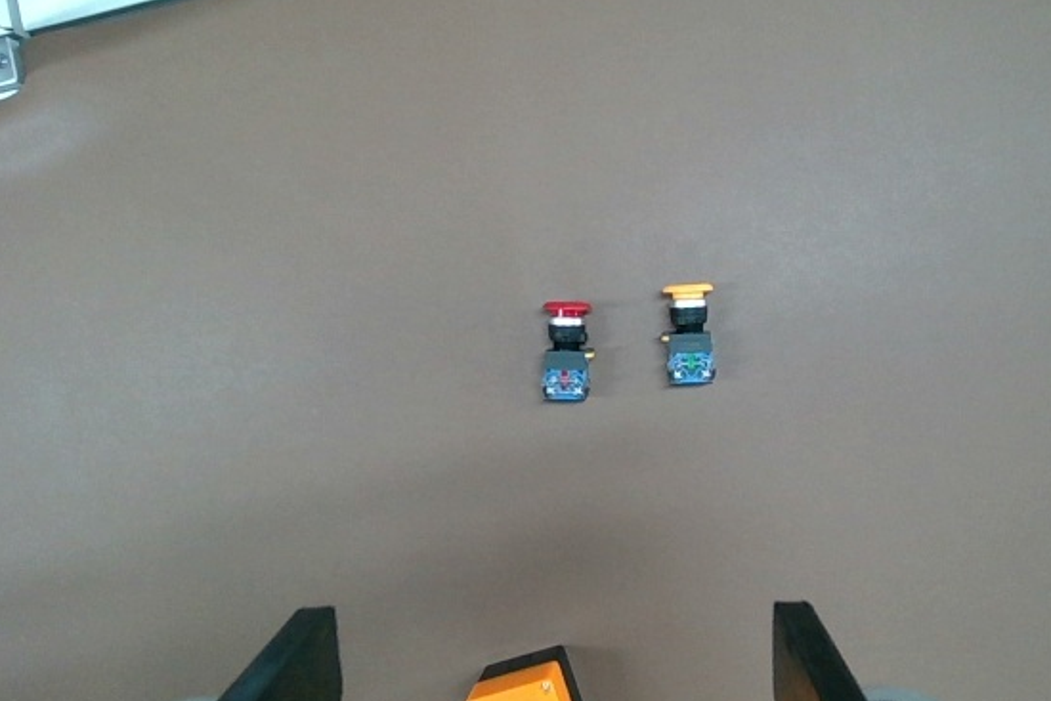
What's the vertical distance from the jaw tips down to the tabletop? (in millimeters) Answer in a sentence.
The drop is 437 mm.
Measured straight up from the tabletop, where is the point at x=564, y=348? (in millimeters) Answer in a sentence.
Its height is 17 mm.
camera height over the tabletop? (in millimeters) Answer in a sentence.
The camera is at 597 mm.
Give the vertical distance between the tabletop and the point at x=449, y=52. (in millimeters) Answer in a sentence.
Its height is 0 mm.
